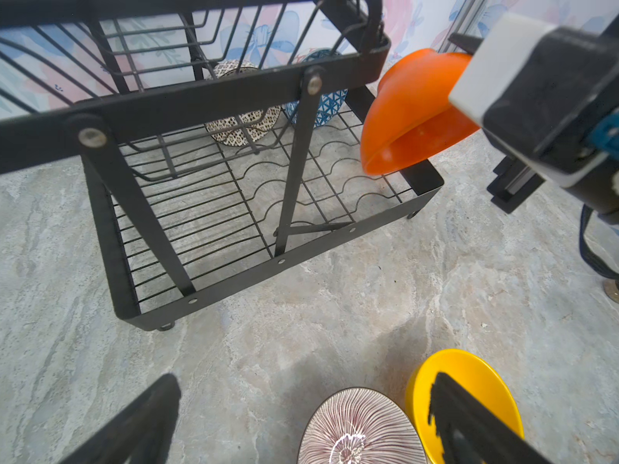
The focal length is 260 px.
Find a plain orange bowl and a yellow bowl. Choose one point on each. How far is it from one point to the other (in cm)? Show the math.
Plain orange bowl: pixel (413, 124), depth ~ 17.2 cm
Yellow bowl: pixel (464, 366), depth ~ 27.8 cm
Offset across the image ~ 22.2 cm
Depth offset = 27.8 - 17.2 = 10.6 cm
Straight-line distance = sqrt(offset across the image**2 + depth offset**2) = sqrt(22.2**2 + 10.6**2) = 24.6 cm
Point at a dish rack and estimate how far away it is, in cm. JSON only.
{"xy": [212, 215], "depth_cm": 35.7}
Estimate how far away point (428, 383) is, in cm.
26.5
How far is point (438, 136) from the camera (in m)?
0.234
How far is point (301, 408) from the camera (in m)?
0.278
